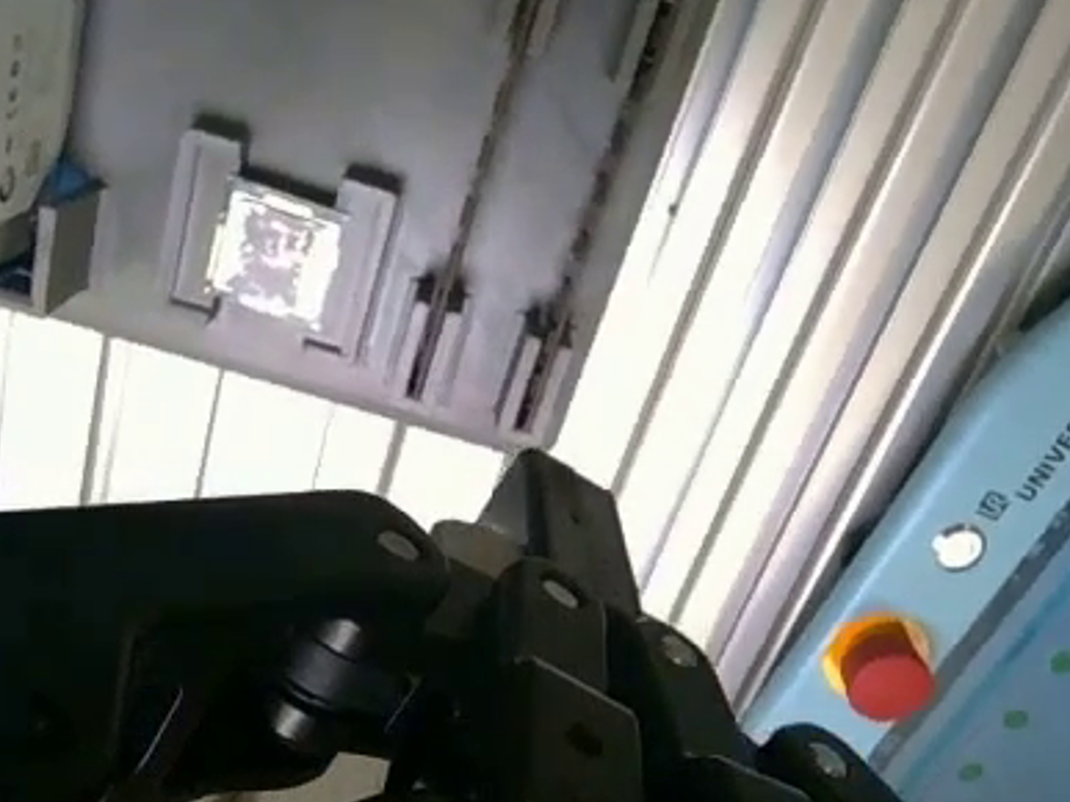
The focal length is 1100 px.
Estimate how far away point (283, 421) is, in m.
0.379
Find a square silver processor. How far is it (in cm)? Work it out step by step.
Position in the image: (277, 244)
Edge pixels: (218, 236), (336, 273)
Size in the image = sqrt((336 - 218)^2 + (273 - 236)^2) = 124 px
True size: about 3.7 cm
Depth = focal length * true size / size in the image = 1100 * 3.7 / 124 = 32.8 cm
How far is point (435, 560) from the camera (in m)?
0.120
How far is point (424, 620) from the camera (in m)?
0.114
